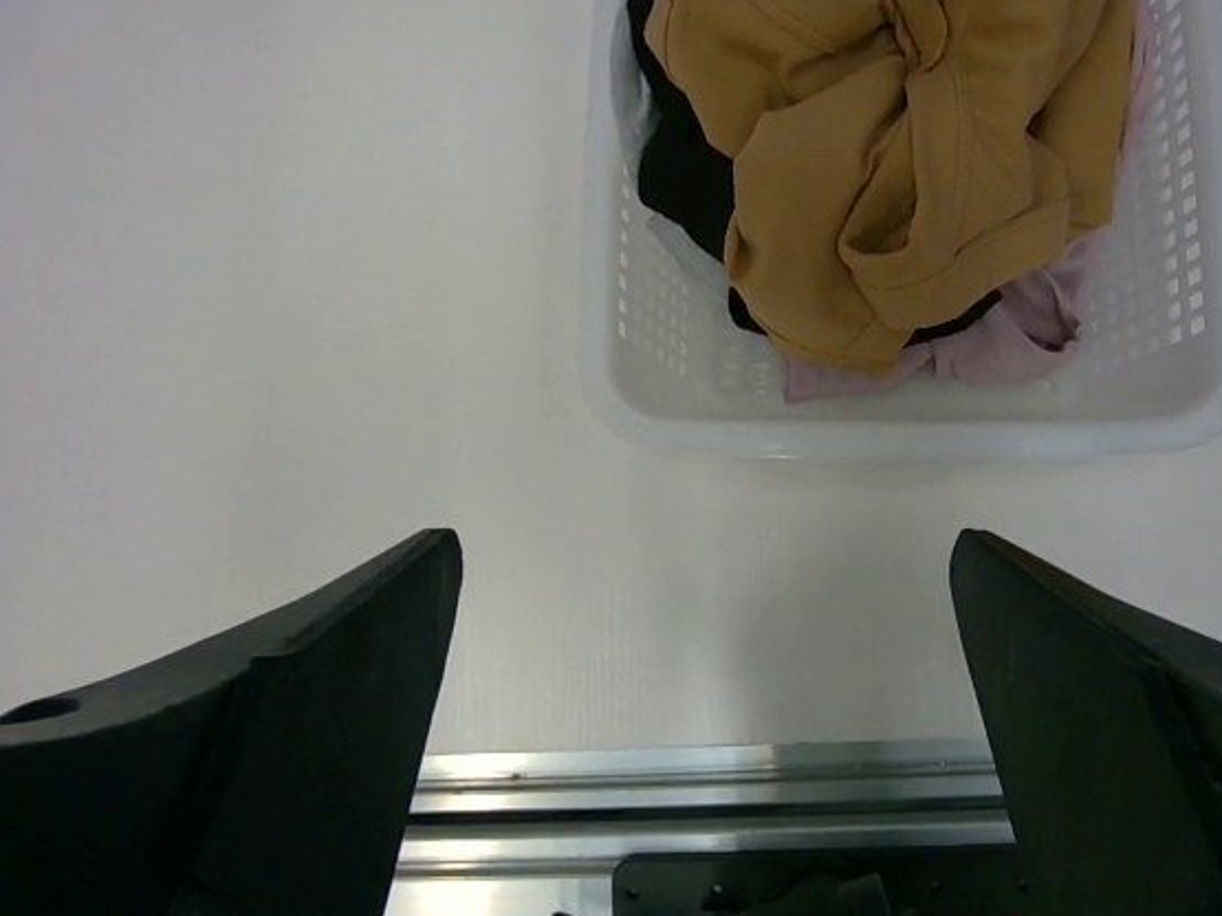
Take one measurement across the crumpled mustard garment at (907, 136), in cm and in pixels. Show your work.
True span ≈ 20.6 cm
Edges: (648, 136), (1124, 136)
Apparent span = 1124 - 648 = 476 px
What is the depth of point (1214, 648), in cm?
9.3
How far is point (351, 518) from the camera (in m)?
0.458
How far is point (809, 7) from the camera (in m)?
0.314
